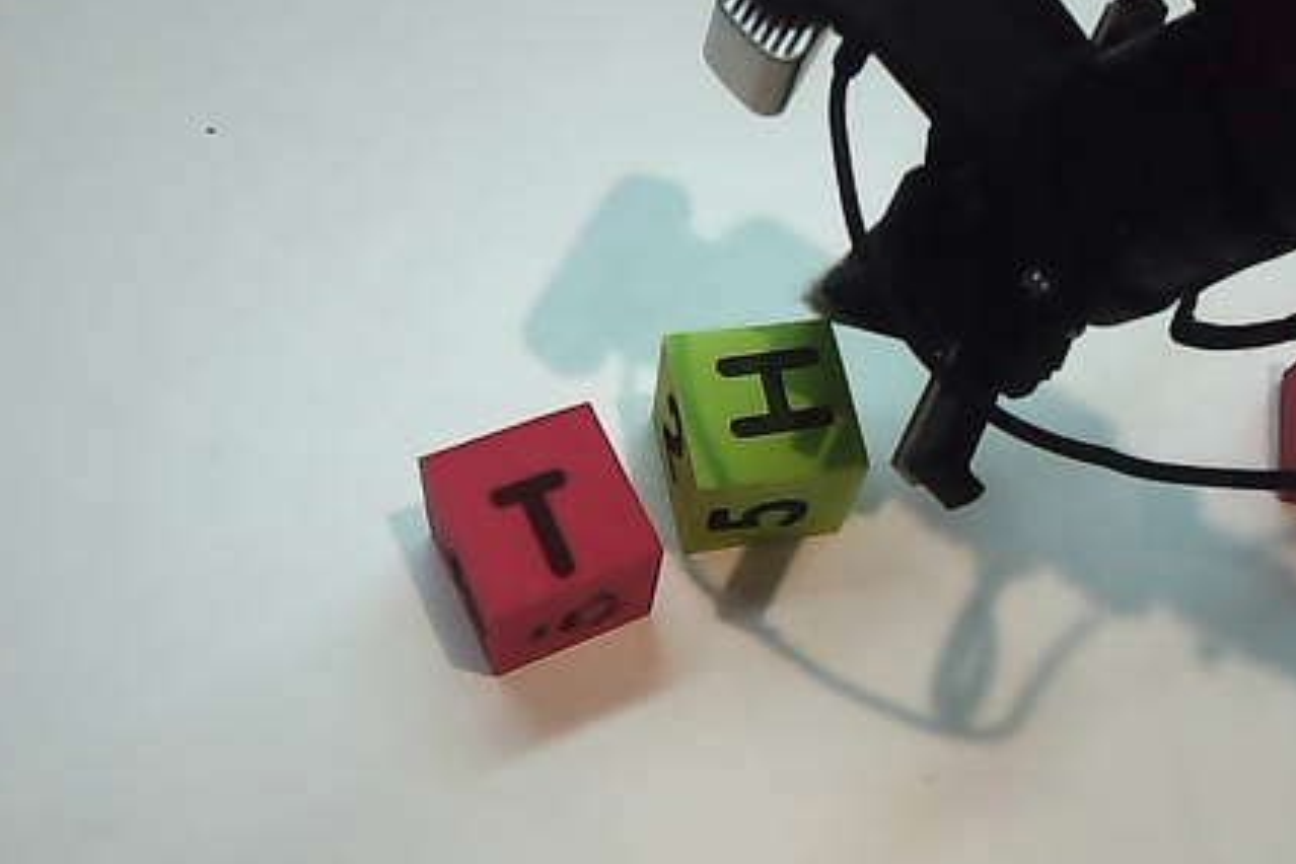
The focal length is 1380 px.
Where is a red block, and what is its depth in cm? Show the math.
Location: (546, 536)
Edge pixels: (502, 431), (586, 637)
Apparent size = √((586 − 502)² + (637 − 431)²) = 222 px
Physical size ≈ 6.4 cm
Distance = focal length × physical size / apparent size = 1380 × 6.4 / 222 = 39.8 cm
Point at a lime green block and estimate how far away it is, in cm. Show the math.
Location: (756, 427)
Edge pixels: (745, 331), (774, 536)
Apparent size = √((774 − 745)² + (536 − 331)²) = 207 px
Physical size ≈ 6.3 cm
Distance = focal length × physical size / apparent size = 1380 × 6.3 / 207 = 42.0 cm
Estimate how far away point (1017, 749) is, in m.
0.425
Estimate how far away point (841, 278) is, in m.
0.390
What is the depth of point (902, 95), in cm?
51.7
